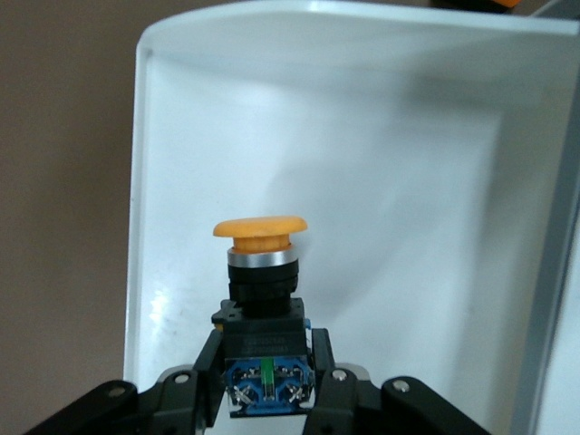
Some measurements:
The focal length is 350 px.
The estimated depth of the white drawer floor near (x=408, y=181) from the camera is 24cm.
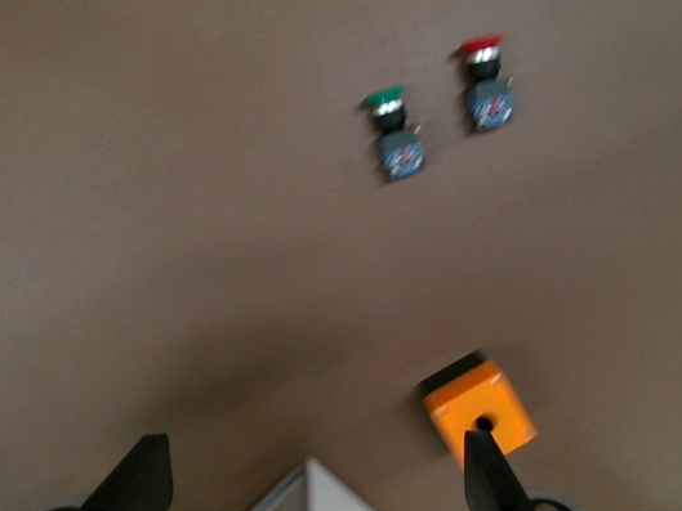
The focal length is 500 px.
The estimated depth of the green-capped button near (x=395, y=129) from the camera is 46cm.
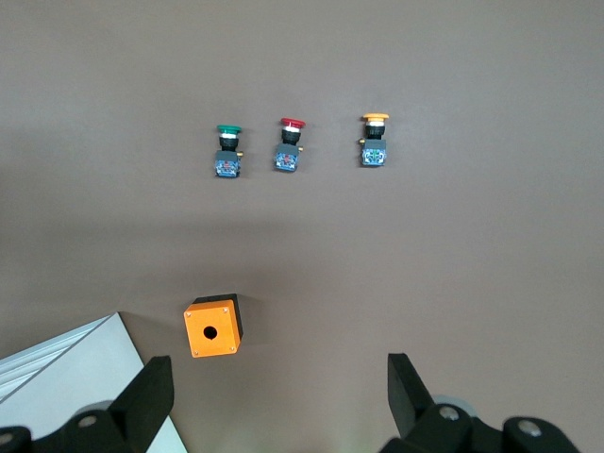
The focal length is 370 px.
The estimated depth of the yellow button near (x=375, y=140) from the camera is 56cm.
